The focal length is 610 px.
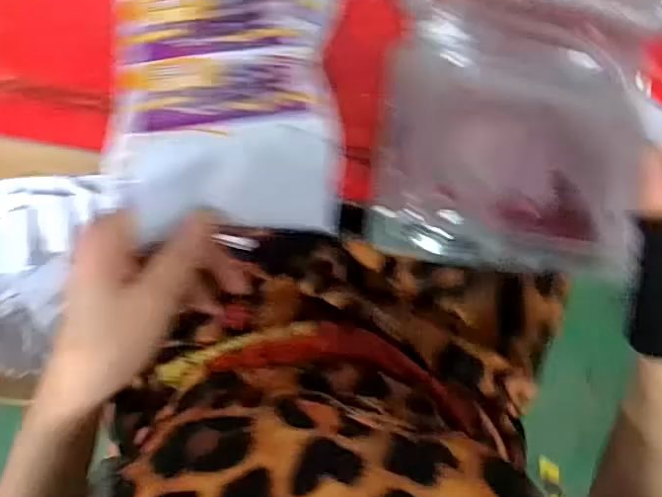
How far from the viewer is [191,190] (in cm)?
31.2

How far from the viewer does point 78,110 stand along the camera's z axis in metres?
0.40

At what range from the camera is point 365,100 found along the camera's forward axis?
1.354 feet

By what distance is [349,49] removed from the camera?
41.9cm

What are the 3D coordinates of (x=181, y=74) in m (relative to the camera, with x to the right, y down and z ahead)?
(-0.089, -0.102, 0.339)

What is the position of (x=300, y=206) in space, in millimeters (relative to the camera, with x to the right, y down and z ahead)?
(-17, -23, 330)

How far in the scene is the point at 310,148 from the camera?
0.32 meters

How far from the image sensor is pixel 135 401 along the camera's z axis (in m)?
0.51

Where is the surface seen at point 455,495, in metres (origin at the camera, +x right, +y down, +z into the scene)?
(0.056, 0.113, 0.257)

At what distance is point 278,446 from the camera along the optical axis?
28.4 centimetres

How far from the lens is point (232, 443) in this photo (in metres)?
0.29

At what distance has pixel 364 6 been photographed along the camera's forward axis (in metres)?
0.42
